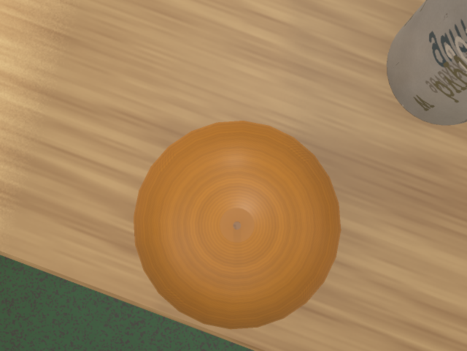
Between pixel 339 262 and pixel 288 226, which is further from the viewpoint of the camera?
pixel 339 262

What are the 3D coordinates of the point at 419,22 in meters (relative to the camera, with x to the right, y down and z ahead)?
(0.070, -0.057, 0.231)

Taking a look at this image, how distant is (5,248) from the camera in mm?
281

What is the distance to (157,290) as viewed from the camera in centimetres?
23.3

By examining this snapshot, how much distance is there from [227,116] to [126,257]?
0.079 m

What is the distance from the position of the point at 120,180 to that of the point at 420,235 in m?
0.139

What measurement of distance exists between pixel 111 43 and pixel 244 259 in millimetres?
134

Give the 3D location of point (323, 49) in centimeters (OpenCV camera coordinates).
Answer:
(4.2, -5.8, 28.6)

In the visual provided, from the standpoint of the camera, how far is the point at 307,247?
0.213 m

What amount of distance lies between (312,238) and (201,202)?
0.041 meters

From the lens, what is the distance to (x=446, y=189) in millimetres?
282

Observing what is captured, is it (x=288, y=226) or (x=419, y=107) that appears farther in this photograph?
(x=419, y=107)

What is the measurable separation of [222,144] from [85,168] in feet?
0.298

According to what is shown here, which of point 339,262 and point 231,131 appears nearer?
point 231,131

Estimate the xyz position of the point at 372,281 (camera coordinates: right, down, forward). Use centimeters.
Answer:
(6.3, 4.8, 27.9)

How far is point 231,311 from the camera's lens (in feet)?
0.710

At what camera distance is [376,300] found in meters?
0.279

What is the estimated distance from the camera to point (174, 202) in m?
0.213

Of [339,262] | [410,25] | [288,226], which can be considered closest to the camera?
[288,226]

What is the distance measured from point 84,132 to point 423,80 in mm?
150

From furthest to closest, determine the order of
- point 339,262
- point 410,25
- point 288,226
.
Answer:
point 339,262 > point 410,25 > point 288,226

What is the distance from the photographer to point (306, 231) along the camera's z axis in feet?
0.698

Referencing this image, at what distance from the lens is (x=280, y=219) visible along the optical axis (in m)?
0.209
